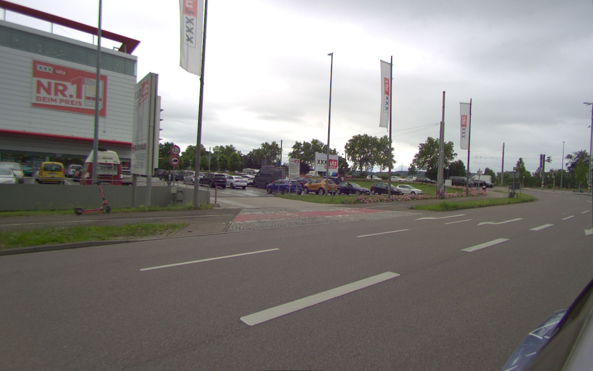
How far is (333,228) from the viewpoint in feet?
34.7

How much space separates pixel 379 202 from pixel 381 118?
20.7 ft

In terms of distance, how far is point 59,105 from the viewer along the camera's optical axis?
5766 cm

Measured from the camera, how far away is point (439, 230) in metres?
10.6

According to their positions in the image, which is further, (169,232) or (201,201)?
(201,201)

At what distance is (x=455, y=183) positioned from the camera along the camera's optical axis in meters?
60.6

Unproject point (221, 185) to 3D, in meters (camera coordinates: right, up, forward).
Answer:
(-7.84, -0.37, 33.95)

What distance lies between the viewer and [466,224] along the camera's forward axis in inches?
486

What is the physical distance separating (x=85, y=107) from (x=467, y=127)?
66168 millimetres

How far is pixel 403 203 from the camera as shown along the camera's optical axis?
72.1ft

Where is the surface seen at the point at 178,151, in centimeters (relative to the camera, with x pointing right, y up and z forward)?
(-694, 182, 1873)

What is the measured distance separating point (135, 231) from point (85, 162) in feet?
46.3

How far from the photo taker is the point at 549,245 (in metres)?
7.84

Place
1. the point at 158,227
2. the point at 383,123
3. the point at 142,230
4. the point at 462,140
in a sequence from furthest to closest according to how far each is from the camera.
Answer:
the point at 462,140, the point at 383,123, the point at 158,227, the point at 142,230

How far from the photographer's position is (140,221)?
375 inches

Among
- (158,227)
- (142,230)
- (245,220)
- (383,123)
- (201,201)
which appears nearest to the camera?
(142,230)

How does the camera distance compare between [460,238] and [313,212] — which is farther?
[313,212]

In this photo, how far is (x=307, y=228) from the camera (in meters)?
10.6

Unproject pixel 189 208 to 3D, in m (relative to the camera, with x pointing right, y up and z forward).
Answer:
(-4.66, -1.15, 13.81)

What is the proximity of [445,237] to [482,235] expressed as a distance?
53.6 inches

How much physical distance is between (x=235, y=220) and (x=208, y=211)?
8.54 feet

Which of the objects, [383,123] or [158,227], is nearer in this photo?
[158,227]

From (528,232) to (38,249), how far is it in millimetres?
13897
